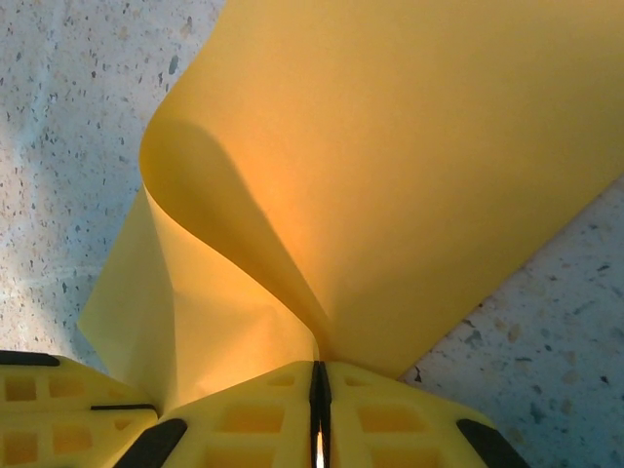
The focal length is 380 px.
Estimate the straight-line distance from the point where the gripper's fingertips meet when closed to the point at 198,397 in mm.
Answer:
49

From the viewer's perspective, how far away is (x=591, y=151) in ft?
0.208

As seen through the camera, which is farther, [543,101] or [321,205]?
[321,205]

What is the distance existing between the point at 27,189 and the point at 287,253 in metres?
0.139

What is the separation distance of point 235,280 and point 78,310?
0.091 meters

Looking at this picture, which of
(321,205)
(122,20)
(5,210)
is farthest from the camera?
(5,210)

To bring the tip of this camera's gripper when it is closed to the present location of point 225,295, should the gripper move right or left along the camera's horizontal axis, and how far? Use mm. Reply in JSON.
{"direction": "left", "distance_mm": 26}

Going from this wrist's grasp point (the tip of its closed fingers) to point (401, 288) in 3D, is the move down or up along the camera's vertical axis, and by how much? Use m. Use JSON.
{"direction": "up", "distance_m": 0.024}

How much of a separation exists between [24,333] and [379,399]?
189 mm

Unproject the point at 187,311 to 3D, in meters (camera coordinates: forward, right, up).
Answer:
(0.117, -0.039, -0.023)

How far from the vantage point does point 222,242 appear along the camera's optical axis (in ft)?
0.346

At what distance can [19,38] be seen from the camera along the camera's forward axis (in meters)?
0.154

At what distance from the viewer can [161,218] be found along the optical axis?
0.117 metres

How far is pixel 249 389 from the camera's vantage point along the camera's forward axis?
73mm

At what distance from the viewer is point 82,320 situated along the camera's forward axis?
0.502 feet

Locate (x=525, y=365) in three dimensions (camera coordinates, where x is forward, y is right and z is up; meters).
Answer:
(0.072, 0.040, -0.024)

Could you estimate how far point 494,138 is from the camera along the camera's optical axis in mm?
71

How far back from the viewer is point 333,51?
8.5cm

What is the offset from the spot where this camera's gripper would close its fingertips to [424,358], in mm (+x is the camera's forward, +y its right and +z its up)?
(-11, 23, 9)

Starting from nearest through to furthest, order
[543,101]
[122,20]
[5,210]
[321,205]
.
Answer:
1. [543,101]
2. [321,205]
3. [122,20]
4. [5,210]

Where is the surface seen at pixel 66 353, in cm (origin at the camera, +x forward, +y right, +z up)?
(16.2, -10.6, -5.0)

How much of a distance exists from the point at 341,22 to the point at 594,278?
0.071 meters

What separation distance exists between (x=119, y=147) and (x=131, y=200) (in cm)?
1.8

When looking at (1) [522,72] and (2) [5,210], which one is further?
(2) [5,210]

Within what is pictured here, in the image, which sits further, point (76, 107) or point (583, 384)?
point (76, 107)

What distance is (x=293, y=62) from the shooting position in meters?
0.089
